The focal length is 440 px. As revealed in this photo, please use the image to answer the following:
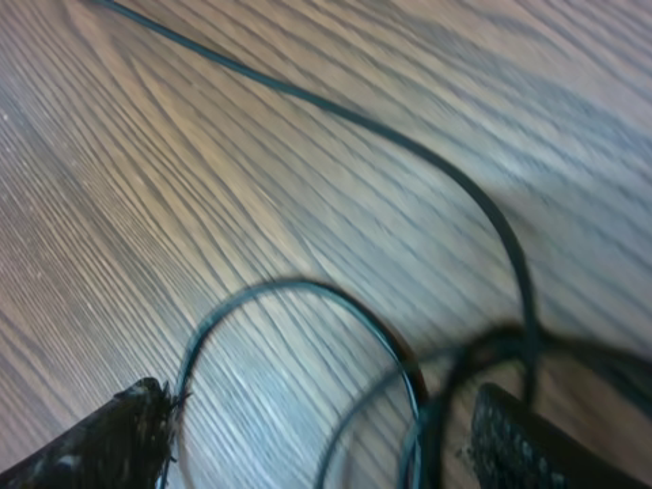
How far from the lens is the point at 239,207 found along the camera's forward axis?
20.6 centimetres

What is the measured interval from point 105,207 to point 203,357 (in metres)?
0.098

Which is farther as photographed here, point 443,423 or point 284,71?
point 284,71

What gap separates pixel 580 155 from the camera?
0.511ft

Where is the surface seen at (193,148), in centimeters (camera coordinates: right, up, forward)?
(-6.5, 4.7, 21.5)

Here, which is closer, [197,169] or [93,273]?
[197,169]

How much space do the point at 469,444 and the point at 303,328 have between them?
8.2 centimetres

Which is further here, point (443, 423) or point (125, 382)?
point (125, 382)

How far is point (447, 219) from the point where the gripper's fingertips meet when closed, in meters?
0.101

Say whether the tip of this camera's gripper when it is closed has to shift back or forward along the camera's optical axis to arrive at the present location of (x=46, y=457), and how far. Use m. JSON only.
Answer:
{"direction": "back", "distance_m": 0.033}

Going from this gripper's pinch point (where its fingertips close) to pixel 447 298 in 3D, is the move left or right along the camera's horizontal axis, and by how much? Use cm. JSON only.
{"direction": "right", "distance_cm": 4.8}

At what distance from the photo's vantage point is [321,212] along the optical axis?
19.2 cm

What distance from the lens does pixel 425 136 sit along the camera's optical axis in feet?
0.575

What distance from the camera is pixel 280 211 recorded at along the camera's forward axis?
0.199 meters

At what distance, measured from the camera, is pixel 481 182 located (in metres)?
0.168

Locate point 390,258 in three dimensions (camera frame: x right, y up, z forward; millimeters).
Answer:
(27, -6, 181)

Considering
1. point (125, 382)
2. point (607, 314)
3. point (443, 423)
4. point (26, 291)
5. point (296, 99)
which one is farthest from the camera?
point (26, 291)

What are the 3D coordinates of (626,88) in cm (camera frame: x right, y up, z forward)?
(10.4, 5.4, 15.0)

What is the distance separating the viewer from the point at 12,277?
0.264m

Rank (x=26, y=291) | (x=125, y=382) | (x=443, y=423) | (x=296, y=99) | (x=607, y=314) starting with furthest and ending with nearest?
(x=26, y=291) → (x=125, y=382) → (x=296, y=99) → (x=443, y=423) → (x=607, y=314)

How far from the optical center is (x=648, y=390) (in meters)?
0.149

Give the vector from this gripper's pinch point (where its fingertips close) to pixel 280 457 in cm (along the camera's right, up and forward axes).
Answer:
(-2.1, -6.3, 10.6)

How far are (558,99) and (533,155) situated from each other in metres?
0.021

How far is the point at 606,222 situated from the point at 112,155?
231mm

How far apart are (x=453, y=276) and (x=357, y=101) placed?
0.270 feet

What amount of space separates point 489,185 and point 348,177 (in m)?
0.057

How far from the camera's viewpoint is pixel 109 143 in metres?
0.235
